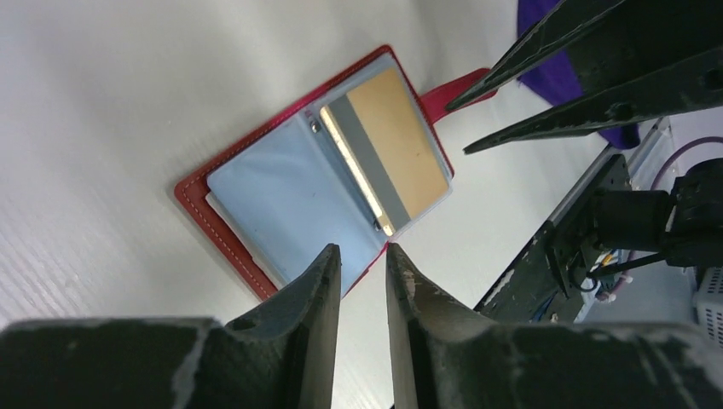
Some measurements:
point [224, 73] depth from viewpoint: 177 mm
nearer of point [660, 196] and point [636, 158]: Point [660, 196]
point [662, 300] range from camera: 549 mm
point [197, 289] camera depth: 170 mm
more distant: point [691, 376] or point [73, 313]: Point [73, 313]
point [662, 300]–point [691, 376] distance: 677 mm
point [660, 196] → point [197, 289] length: 405 mm
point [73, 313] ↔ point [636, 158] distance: 593 mm
